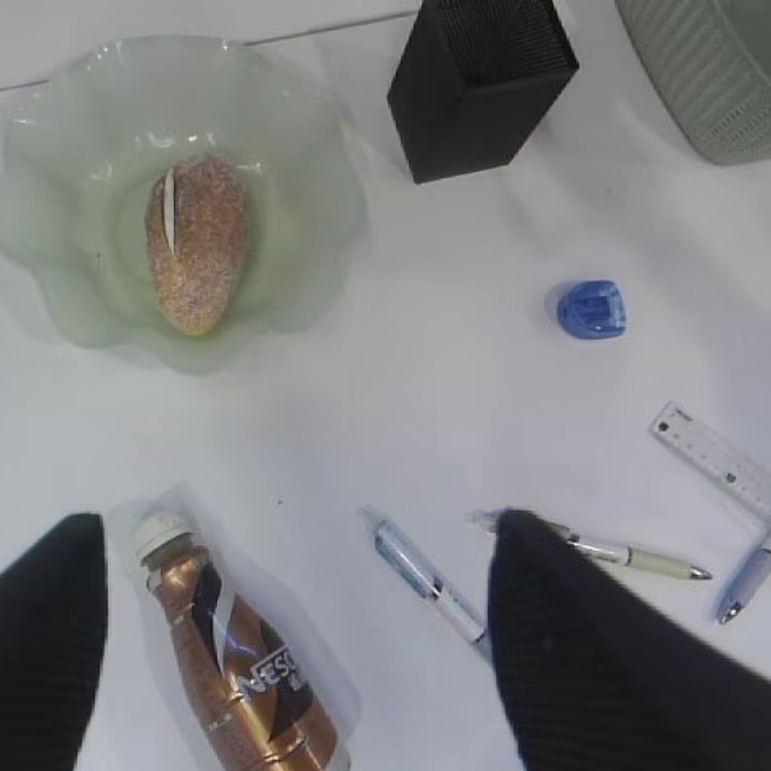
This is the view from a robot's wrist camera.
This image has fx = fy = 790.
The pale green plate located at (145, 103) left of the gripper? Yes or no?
Yes
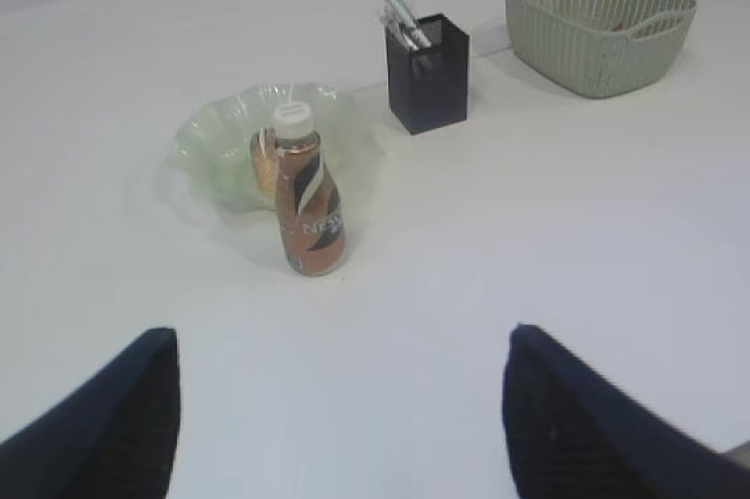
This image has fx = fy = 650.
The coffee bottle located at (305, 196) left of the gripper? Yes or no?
Yes
